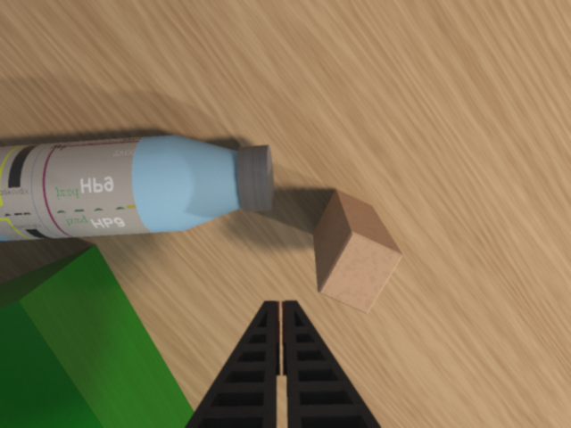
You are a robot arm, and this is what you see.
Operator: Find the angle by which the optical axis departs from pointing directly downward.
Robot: 17°
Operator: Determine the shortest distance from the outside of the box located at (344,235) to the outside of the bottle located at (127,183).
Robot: 26 millimeters
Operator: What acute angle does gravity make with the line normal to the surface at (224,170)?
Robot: 33°
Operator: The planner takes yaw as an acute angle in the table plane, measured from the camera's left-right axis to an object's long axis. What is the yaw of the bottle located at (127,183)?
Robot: 4°
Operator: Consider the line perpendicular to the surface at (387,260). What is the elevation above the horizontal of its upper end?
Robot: 90°
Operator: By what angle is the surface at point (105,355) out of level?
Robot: 90°
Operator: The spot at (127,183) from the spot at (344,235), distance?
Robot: 91 millimeters
